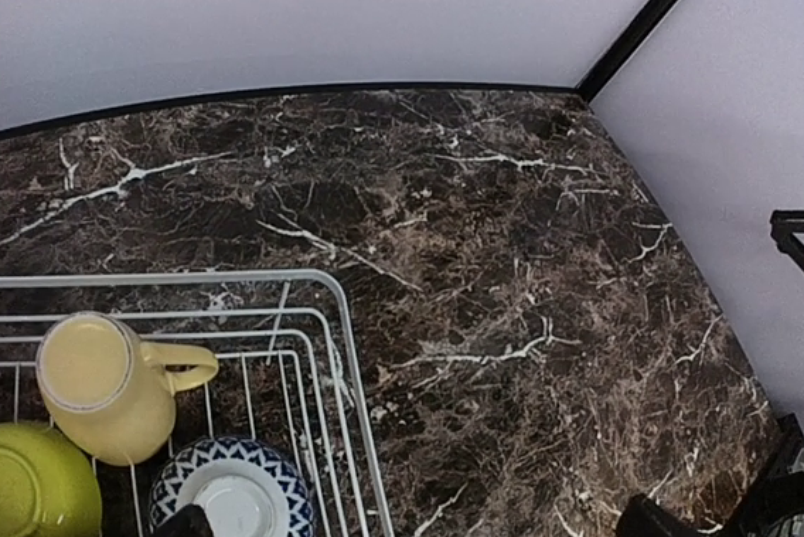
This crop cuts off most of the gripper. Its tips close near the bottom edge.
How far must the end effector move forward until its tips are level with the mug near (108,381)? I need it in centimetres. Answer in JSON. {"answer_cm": 10.7}
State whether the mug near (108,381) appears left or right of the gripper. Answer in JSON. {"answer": "left"}
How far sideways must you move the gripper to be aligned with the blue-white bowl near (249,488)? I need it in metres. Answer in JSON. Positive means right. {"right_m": -0.094}
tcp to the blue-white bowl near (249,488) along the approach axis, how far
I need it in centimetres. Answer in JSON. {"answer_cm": 12.1}
